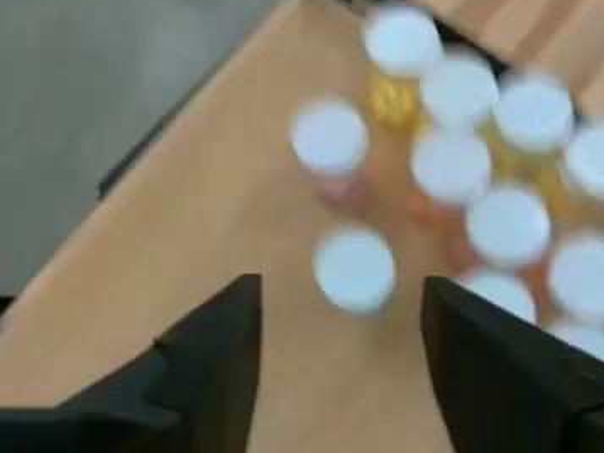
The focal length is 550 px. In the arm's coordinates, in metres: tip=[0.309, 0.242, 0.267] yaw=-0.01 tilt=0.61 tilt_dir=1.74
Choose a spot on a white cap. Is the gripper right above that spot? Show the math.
White cap: at (352, 261)
Where the gripper would land: (363, 325)
Gap right in the picture ≈ -0.002 m
Gap up in the picture ≈ 0.019 m
Picture right, in the arm's axes = (cos(yaw), sin(yaw)) = (cos(-0.01), sin(-0.01)) = (1.000, -0.010)
Picture up, in the arm's axes = (-sin(yaw), cos(yaw)) = (0.010, 1.000)
Move = gap right × picture right + gap up × picture up = -0.002 × (1.000, -0.010) + 0.019 × (0.010, 1.000) = (-0.002, 0.019) m
Target = tip + move = (0.309, 0.242) + (-0.002, 0.019) = (0.307, 0.261) m
Length of the move = √((-0.002)² + 0.019²) = 0.019 m
Lined up (within 0.02 m)? 0.019 < 0.02, so yes
